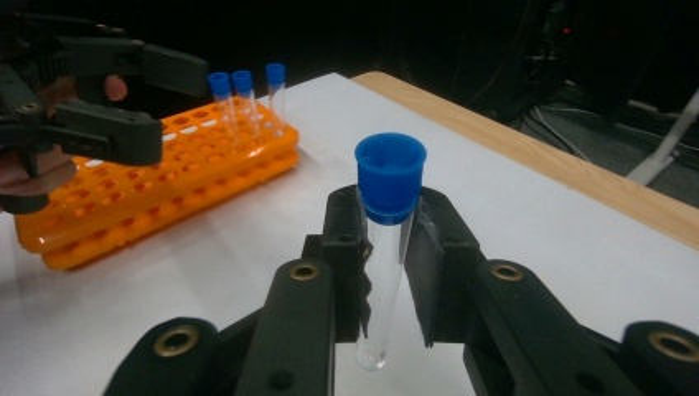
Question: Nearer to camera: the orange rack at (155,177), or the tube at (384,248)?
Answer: the tube

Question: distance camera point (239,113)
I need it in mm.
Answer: 405mm

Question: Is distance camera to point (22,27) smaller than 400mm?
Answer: yes

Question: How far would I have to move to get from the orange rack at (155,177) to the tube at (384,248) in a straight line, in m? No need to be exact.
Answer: 0.30m

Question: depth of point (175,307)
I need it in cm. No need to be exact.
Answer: 27cm

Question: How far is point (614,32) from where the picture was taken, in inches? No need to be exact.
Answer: 59in

